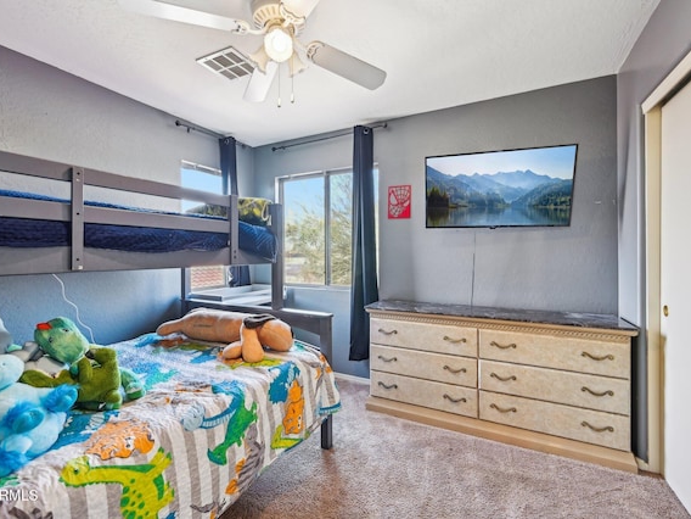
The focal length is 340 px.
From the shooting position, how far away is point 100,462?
3.26ft

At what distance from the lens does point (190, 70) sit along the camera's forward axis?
2159mm

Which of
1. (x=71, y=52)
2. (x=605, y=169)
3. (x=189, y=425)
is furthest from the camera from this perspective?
(x=605, y=169)

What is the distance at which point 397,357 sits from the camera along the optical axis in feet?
8.46

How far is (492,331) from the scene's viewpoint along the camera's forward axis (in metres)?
2.29

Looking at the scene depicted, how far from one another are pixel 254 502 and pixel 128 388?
855 mm

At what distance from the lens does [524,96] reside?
253cm

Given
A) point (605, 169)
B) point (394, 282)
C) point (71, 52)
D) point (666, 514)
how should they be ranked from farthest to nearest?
point (394, 282) → point (605, 169) → point (71, 52) → point (666, 514)

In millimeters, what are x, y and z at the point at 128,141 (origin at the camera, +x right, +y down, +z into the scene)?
(-1682, -907, 2564)

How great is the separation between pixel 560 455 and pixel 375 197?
2293mm

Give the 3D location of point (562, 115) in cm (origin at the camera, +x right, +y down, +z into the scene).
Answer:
(155, -103, 244)

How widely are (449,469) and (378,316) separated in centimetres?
110

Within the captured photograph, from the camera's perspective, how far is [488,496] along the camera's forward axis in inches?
67.2

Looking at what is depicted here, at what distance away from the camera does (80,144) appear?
228cm

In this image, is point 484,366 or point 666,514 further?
point 484,366

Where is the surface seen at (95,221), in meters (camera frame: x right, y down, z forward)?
(-0.98, -0.15, 1.29)

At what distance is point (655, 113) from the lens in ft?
5.97

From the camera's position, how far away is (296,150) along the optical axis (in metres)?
3.53

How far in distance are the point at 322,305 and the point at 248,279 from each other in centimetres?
91

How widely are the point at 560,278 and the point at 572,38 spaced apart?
1.51 meters

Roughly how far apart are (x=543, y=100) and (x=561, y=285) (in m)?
1.36

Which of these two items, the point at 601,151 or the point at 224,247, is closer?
the point at 224,247
